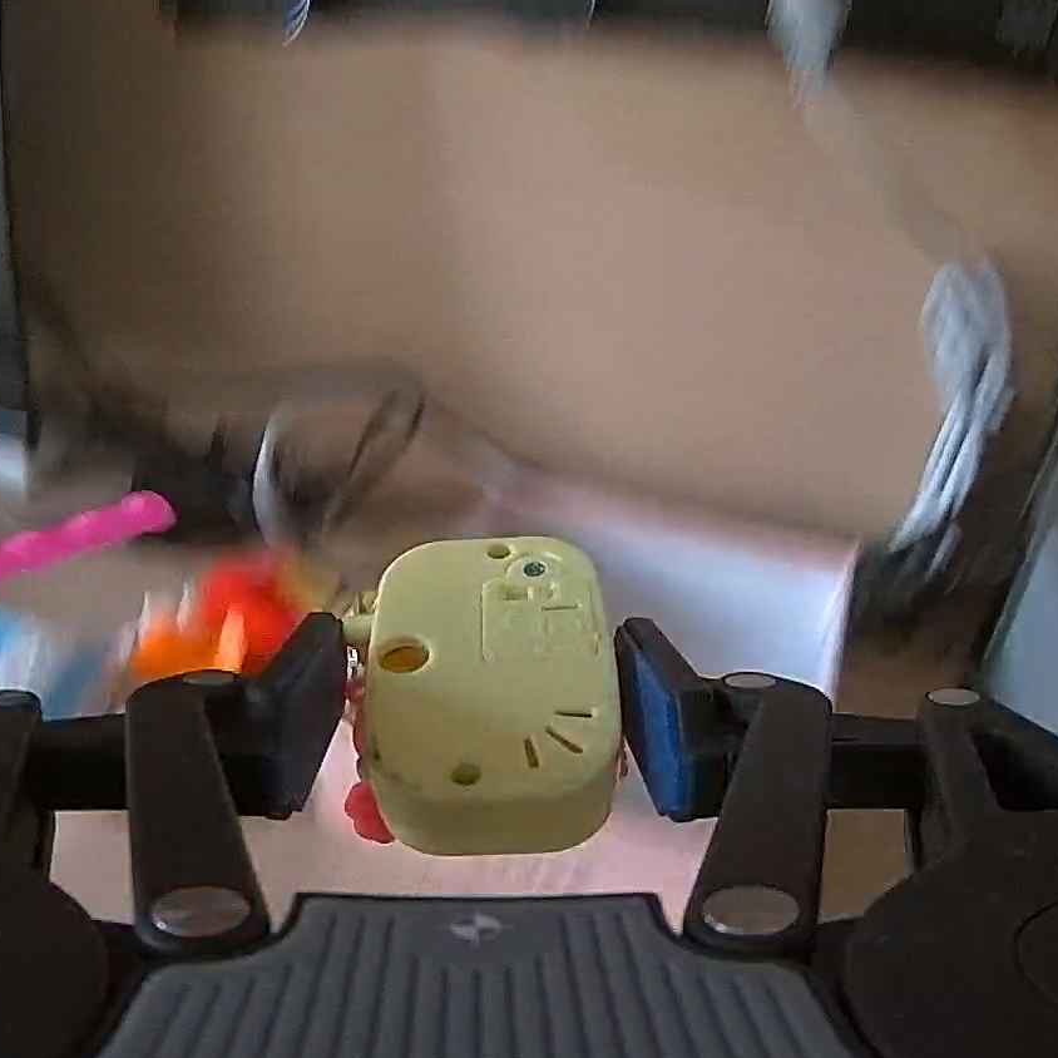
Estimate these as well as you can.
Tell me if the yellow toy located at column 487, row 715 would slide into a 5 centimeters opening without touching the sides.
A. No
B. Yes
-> B
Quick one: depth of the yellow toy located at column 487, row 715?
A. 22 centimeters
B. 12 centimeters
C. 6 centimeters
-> B
